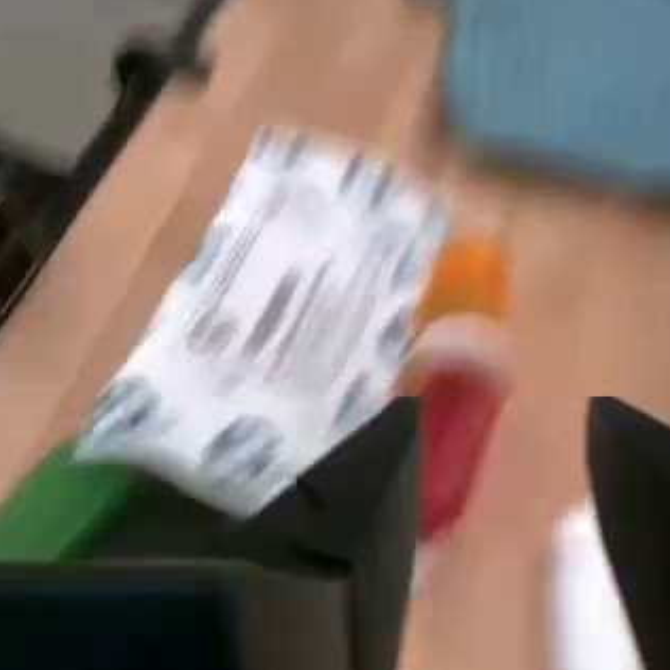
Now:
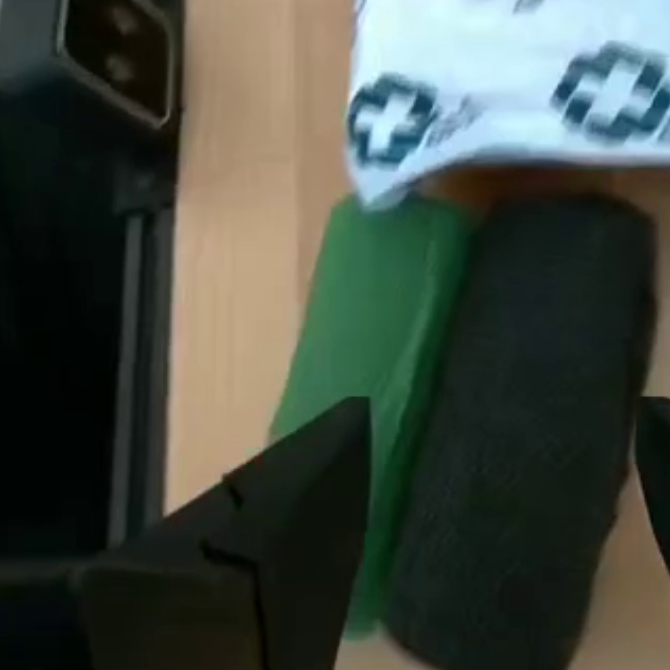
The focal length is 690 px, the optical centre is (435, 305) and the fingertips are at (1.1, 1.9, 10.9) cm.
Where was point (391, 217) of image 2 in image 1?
[82, 474]
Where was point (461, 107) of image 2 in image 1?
[155, 428]
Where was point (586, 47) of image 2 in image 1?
[243, 415]
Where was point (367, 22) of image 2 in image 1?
[146, 344]
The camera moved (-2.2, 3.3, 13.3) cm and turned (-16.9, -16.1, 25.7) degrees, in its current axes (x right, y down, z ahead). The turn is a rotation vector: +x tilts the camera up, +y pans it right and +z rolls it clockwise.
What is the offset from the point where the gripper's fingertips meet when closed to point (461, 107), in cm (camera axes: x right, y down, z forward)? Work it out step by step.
In image 1: (155, 428)
Lens distortion: small
Without the rotation = (155, 428) rotated by (16.9, 16.1, -25.7) degrees = (392, 286)
Parallax in y = 286 - 107 = 179 px
Pixels from centre = 286 - 305 = -19 px
Depth = (focal length * move down - pixels from centre * move ahead) / parallax = (690 * 3.3 - (-19) * 13.3) / 179 = (2277 - (-252.7)) / 179 = 2529.7 / 179 = 14.1 cm
Right of the camera = (x - centre x) * depth / focal length = (461 - 435) * 14.1 / 690 = 0.5 cm
Down from the camera = (y - centre y) * depth / focal length = (107 - 305) * 14.1 / 690 = -4.0 cm
From the fingertips = (right, down, depth) - fingertips = (0.5, -4.0, 14.1) - (1.1, 1.9, 10.9) = (-0.6, -5.9, 3.2) cm
Between the fingers? no
